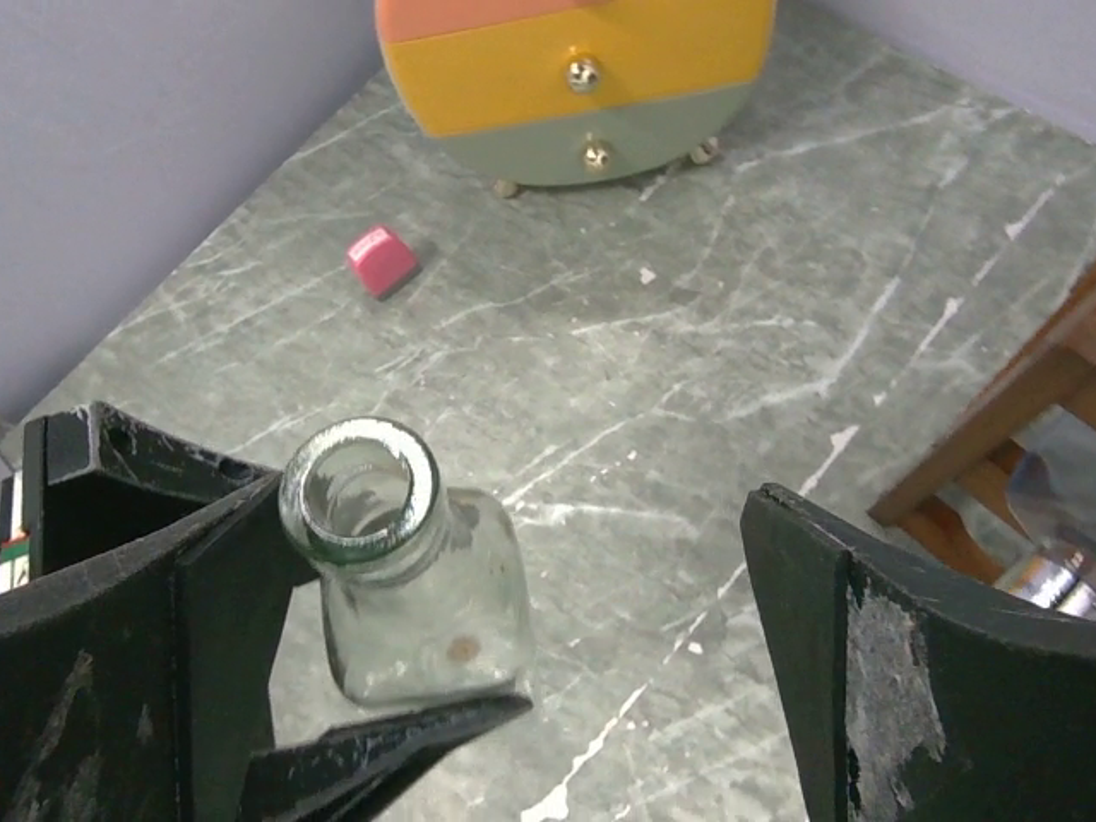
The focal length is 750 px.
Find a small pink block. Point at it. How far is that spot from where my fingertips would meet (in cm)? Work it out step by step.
Where the fingertips would meet: pixel (527, 501), depth ≈ 14.9 cm
Small pink block: pixel (381, 261), depth ≈ 54.3 cm
Forward = object depth − fingertip depth = 54.3 − 14.9 = 39.4 cm
Right of the fingertips ≈ -12.2 cm
Down from the fingertips ≈ -12.6 cm
Distance = √(forward² + right² + down²) = √(39.4² + (-12.2)² + (-12.6)²) = 43.1 cm
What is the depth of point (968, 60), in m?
0.541
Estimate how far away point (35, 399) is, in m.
0.621
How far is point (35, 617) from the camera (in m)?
0.079
